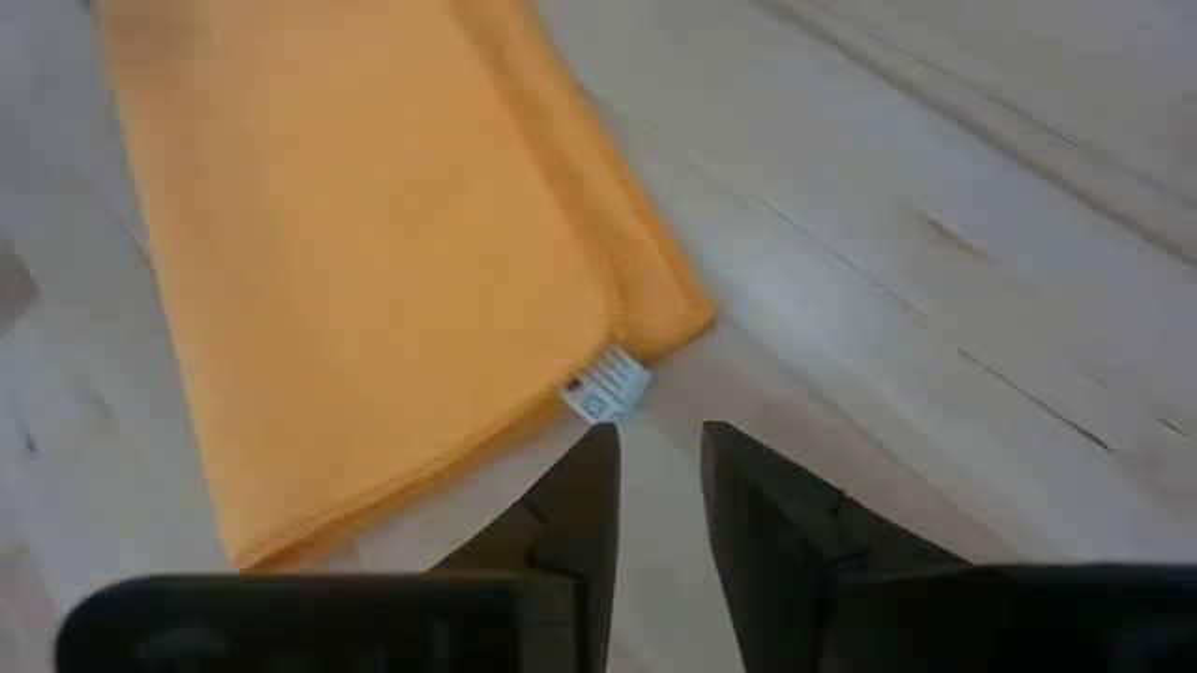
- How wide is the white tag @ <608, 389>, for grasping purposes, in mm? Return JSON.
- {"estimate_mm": 20}
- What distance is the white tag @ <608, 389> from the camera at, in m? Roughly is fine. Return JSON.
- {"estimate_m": 0.16}
